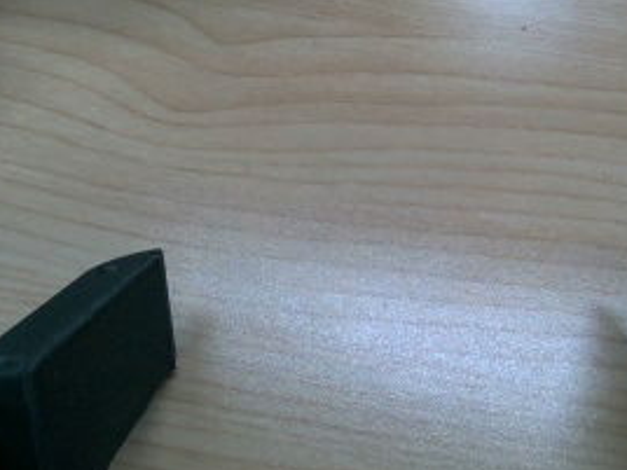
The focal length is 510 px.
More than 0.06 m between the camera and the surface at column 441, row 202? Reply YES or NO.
YES.
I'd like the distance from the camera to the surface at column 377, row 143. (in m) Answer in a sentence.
I'd estimate 0.159 m.
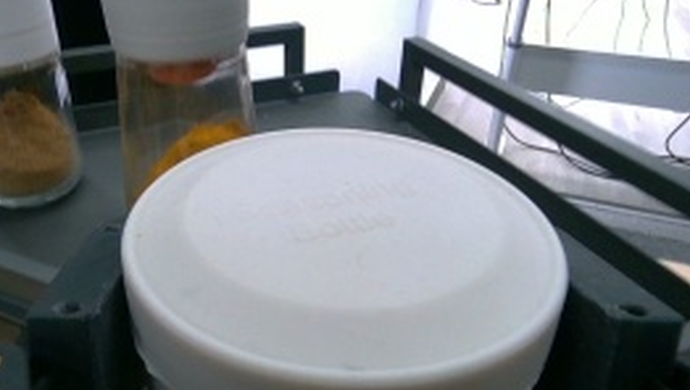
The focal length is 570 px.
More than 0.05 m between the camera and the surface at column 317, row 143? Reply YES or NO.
YES.
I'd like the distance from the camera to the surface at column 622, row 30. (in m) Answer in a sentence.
I'd estimate 2.792 m.
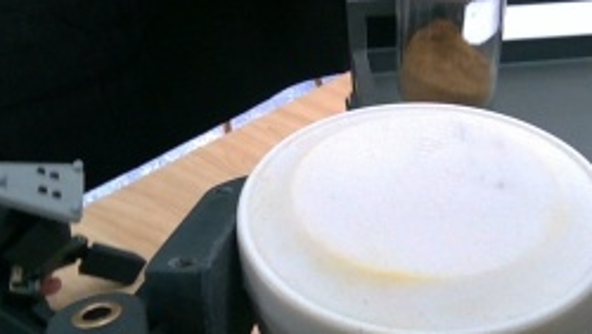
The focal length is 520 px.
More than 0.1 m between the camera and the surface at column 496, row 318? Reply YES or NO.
NO.
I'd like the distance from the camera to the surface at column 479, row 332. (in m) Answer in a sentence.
I'd estimate 0.050 m.
